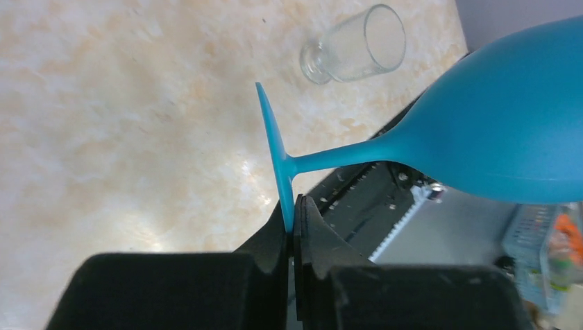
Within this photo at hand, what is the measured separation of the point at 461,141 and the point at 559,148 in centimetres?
3.1

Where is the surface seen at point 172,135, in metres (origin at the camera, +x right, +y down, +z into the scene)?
(-0.120, -0.030, 0.304)

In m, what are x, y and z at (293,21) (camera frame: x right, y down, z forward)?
(0.002, -0.181, 0.377)

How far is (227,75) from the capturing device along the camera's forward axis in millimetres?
333

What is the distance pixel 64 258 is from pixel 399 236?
45.5 cm

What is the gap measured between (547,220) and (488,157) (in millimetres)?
810

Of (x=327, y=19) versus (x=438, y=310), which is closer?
(x=438, y=310)

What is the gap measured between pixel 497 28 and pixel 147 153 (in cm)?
71.1

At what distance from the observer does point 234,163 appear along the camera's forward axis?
0.341 m

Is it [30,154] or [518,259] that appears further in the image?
[518,259]

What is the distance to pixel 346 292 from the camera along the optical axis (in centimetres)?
3.2

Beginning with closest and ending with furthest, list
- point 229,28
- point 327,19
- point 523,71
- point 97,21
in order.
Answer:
point 523,71 → point 97,21 → point 229,28 → point 327,19

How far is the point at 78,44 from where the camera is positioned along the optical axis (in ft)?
0.847

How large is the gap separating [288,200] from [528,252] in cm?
79.3

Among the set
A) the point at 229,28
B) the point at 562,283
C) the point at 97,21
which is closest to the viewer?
the point at 97,21

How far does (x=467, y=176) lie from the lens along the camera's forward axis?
11.8 cm

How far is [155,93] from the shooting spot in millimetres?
294

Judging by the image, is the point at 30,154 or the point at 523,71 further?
the point at 30,154

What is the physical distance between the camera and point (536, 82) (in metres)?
0.104

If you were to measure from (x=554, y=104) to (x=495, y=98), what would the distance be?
0.058 ft

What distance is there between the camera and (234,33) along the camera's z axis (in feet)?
1.099

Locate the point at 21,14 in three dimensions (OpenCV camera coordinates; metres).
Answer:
(-0.213, -0.119, 0.238)

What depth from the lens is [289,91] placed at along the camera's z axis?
0.379m
